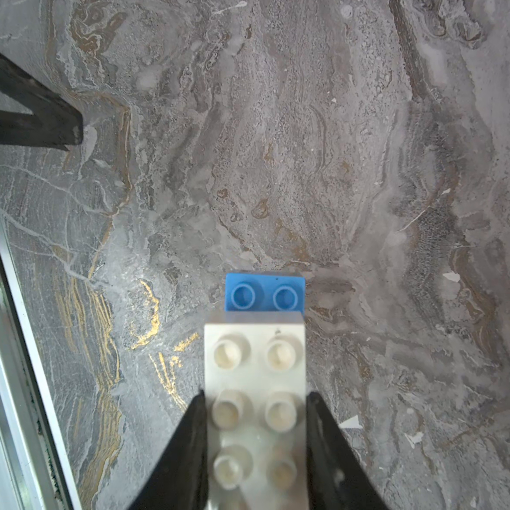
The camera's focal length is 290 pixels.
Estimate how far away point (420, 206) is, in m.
0.230
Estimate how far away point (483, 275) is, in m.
0.226
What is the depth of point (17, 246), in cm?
24.2
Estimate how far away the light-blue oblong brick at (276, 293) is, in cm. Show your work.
Physical size ≈ 3.0 cm
Edges: (225, 292), (304, 294)
Size in the image = √((304 − 225)² + (294 − 292)²) = 79 px
Distance from the camera = focal length × physical size / size in the image = 290 × 3.0 / 79 = 11.0 cm
